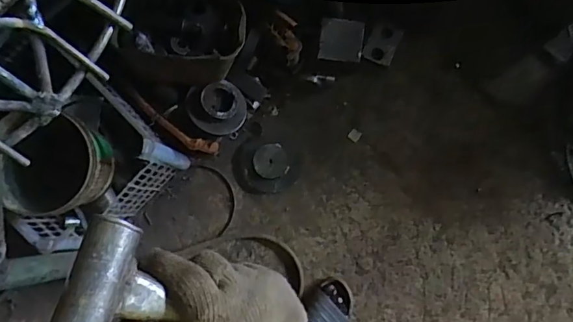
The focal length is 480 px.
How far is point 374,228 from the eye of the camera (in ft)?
3.68

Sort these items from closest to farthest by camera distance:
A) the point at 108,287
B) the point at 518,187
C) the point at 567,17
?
the point at 108,287
the point at 567,17
the point at 518,187

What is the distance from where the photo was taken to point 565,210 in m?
1.09

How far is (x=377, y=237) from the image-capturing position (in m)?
1.12

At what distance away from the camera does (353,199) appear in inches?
44.55

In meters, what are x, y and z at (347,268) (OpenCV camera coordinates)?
(0.143, 0.253, 1.118)

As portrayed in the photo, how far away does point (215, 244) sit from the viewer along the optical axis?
1.15m

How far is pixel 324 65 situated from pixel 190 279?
0.90 metres

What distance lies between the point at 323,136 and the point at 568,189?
57.2 cm

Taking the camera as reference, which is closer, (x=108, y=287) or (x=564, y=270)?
(x=108, y=287)

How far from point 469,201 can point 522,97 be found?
26.4 cm

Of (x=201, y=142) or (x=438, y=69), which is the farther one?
(x=438, y=69)

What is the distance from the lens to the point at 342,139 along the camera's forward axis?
1.15 meters

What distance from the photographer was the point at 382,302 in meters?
1.11

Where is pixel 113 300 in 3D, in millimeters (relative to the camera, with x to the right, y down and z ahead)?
(-95, 76, 261)

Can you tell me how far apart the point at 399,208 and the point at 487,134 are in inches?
10.46

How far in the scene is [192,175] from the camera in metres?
1.16

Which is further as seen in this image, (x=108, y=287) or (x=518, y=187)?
(x=518, y=187)

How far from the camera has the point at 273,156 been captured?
1.14 metres

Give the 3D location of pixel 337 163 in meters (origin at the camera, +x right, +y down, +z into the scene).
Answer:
(0.123, 0.007, 1.144)

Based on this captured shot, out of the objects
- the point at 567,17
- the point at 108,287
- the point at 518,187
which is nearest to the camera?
the point at 108,287

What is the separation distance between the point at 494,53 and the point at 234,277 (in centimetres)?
99.4

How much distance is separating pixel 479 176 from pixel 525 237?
174mm
